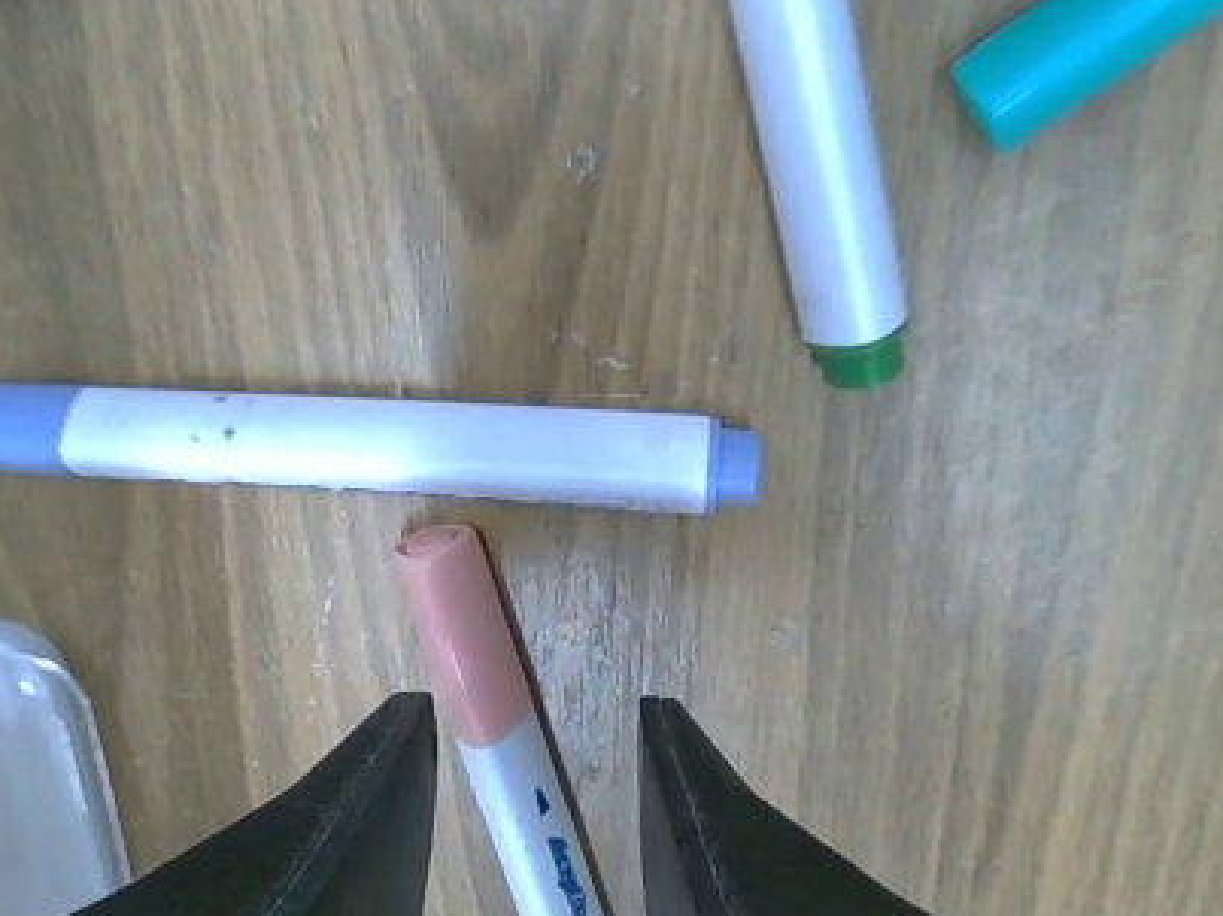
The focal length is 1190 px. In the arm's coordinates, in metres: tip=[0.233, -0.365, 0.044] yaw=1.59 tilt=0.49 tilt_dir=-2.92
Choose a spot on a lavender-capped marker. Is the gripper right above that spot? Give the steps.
Lavender-capped marker: pixel (308, 444)
Going straight down, the gripper lands at: (561, 625)
Offset right in the image ≈ -0.032 m
Offset up in the image ≈ 0.030 m
Image right, in the arm's axes = (cos(yaw), sin(yaw)) = (cos(1.59), sin(1.59)) = (-0.019, 1.000)
Image up, in the arm's axes = (-sin(yaw), cos(yaw)) = (-1.000, -0.019)
Move = offset right × image right + offset up × image up = -0.032 × (-0.019, 1.000) + 0.030 × (-1.000, -0.019) = (-0.029, -0.033) m
New position = tip + move = (0.233, -0.365) + (-0.029, -0.033) = (0.204, -0.398) m
Distance to move = √((-0.029)² + (-0.033)²) = 0.044 m
Lined up (within 0.02 m)? 0.044 ≥ 0.02, so no
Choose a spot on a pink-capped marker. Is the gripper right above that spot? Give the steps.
Pink-capped marker: pixel (532, 875)
Going straight down, the gripper lands at: (561, 625)
Offset right in the image ≈ -0.004 m
Offset up in the image ≈ -0.040 m
Image right, in the arm's axes = (cos(yaw), sin(yaw)) = (cos(1.59), sin(1.59)) = (-0.019, 1.000)
Image up, in the arm's axes = (-sin(yaw), cos(yaw)) = (-1.000, -0.019)
Move = offset right × image right + offset up × image up = -0.004 × (-0.019, 1.000) + (-0.040) × (-1.000, -0.019) = (0.040, -0.003) m
New position = tip + move = (0.233, -0.365) + (0.040, -0.003) = (0.273, -0.368) m
Distance to move = √(0.040² + (-0.003)²) = 0.040 m
Lined up (within 0.02 m)? 0.040 ≥ 0.02, so no
